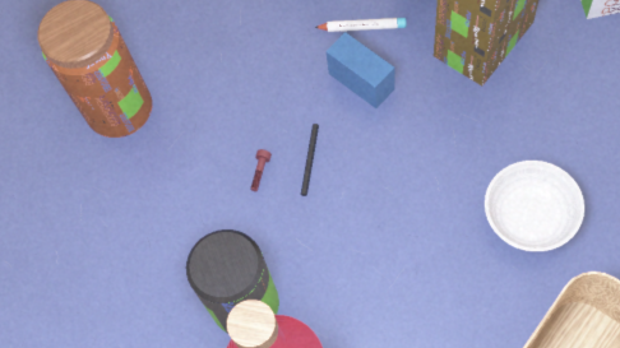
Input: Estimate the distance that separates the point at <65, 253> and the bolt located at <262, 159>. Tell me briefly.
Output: It's about 21.6 cm.
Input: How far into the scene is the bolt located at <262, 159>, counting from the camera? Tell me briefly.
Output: I'd estimate 94.4 cm.
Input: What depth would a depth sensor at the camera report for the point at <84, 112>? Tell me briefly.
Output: The depth is 93.6 cm.
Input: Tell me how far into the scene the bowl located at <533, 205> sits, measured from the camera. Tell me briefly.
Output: That's 90.6 cm.
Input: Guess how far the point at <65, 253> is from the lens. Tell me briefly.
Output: Maybe 93.3 cm.
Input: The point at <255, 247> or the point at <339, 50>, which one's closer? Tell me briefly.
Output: Should be the point at <255, 247>.
